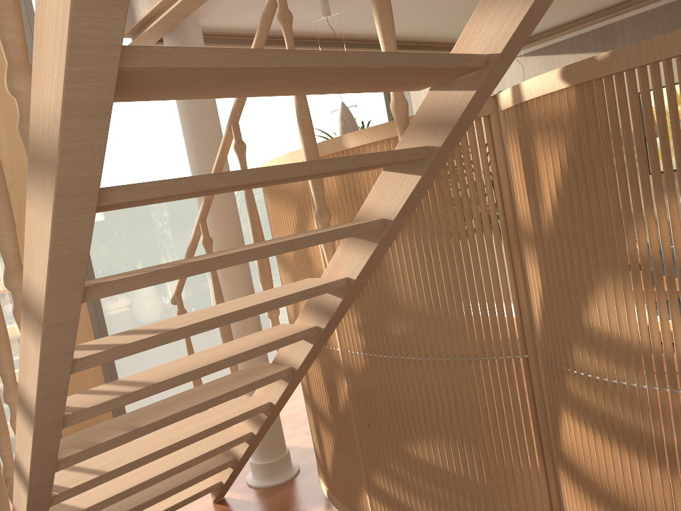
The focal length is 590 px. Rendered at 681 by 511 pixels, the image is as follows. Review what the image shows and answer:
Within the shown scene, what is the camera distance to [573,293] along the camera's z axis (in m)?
1.52

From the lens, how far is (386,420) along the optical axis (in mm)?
2137

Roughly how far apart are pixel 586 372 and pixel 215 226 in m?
2.04

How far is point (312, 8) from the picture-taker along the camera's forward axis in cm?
322

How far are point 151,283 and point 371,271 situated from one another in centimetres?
79

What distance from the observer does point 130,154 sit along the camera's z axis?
14.9 ft

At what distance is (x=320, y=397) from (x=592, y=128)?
1.60 metres

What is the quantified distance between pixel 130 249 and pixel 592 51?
3953mm

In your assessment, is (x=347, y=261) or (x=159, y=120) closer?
(x=347, y=261)

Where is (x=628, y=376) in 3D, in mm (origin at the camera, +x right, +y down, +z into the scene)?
(699, 294, 1430)

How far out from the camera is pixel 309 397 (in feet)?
8.70

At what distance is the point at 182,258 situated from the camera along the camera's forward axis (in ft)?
15.7

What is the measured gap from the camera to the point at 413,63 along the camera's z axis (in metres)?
1.19

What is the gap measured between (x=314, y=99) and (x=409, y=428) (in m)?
4.27

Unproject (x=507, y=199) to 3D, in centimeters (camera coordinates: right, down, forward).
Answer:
(49, -16, 173)

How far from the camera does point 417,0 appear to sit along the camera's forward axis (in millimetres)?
3427

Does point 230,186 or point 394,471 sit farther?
point 394,471

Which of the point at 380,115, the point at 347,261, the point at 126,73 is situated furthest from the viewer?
the point at 380,115

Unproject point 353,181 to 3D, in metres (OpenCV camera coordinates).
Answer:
(0.04, -0.25, 2.02)

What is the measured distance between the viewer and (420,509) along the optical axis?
6.88ft

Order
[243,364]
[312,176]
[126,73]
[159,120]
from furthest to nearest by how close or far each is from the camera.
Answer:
[159,120] → [243,364] → [312,176] → [126,73]

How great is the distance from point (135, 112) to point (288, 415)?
260 centimetres

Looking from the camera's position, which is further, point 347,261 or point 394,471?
point 394,471
